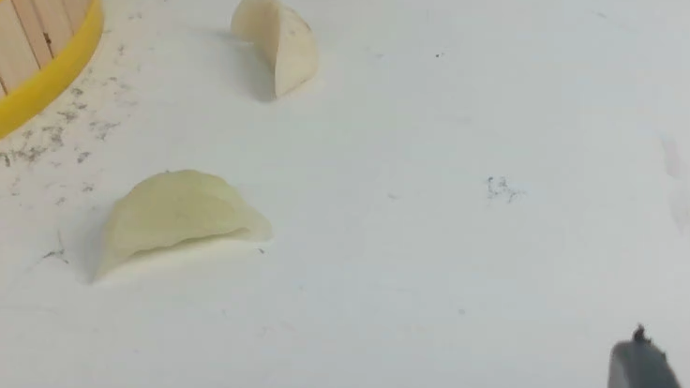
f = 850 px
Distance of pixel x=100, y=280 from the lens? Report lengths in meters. ~0.302 m
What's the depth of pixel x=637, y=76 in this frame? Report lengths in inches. ~14.0 in
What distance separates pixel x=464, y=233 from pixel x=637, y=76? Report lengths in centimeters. ~11.8 cm
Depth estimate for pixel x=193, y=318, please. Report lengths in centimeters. ~28.5 cm
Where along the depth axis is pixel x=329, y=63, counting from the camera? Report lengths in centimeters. ~38.5 cm
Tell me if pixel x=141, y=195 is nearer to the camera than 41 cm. yes
